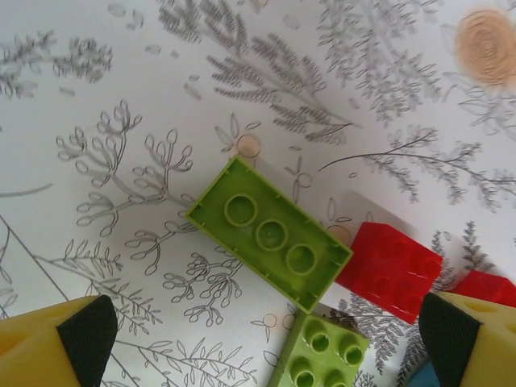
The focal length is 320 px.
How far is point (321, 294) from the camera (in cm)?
12.7
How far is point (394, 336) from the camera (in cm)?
14.8
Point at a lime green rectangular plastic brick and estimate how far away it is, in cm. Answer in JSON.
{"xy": [271, 235], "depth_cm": 12.8}
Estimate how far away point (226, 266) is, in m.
0.135
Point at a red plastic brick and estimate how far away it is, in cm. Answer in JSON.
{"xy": [388, 270], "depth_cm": 12.5}
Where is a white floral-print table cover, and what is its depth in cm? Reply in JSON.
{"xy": [145, 72], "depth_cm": 13.2}
